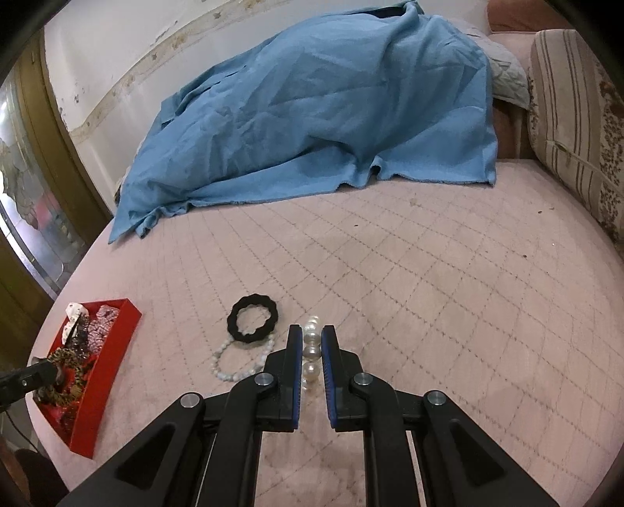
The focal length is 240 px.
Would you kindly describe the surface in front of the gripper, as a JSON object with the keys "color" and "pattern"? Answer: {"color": "pale pink", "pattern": "quilted diamond stitching"}
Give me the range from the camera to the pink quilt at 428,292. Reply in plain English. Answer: Roughly 200 millimeters from the viewpoint.
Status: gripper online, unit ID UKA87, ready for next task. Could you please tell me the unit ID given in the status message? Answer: The unit ID is UKA87.
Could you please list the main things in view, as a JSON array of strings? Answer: ["blue cloth", "striped floral cushion", "red tray with small items", "black ring-shaped band", "white beaded bracelet", "pearly white beads", "black gripper"]
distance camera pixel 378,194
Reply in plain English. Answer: Maybe 336 millimeters.
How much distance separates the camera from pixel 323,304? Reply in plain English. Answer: I'd say 227 millimeters.
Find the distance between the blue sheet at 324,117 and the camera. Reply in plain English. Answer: Its depth is about 348 millimeters.
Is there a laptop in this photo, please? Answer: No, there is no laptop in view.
